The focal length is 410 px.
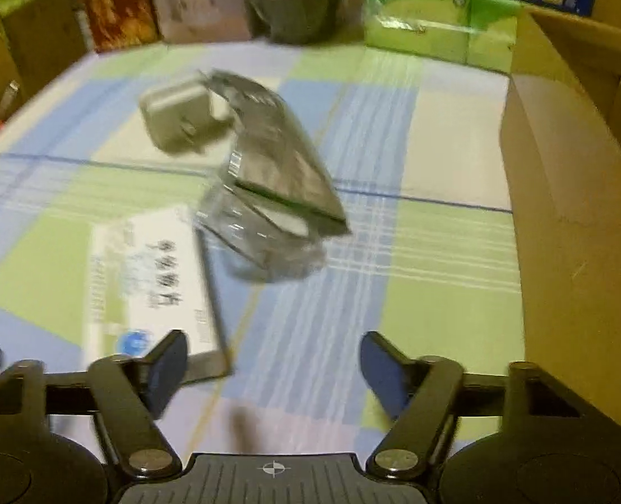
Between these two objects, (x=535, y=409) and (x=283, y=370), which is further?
(x=283, y=370)

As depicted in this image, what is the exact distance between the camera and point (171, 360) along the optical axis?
0.361ft

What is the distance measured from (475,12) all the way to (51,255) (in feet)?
1.569

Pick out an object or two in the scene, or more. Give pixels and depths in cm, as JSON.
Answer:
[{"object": "white medicine box", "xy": [154, 283], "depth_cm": 22.0}, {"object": "crumpled silver foil bag", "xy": [274, 182], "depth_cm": 25.2}, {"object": "white charger plug", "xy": [179, 117], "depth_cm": 32.6}, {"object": "open cardboard box", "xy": [599, 199], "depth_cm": 13.1}]

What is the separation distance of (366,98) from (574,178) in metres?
0.269

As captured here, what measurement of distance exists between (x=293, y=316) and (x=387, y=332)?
0.052 metres

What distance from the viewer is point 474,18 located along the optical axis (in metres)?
0.391

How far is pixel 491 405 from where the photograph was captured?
0.085 metres

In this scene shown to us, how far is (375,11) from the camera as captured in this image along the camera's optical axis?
0.433 metres

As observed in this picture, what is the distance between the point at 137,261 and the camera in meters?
0.231

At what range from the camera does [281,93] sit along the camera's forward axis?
15.91 inches

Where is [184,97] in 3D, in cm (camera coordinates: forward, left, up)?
(31.4, 10.0, 12.5)

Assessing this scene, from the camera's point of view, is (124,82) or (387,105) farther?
(124,82)

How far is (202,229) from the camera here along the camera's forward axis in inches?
11.08

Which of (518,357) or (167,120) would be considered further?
(167,120)

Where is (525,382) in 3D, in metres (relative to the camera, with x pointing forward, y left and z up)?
(0.081, -0.047, -0.028)

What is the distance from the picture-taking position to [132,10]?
0.486m

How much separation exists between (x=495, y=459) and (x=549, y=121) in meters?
0.199
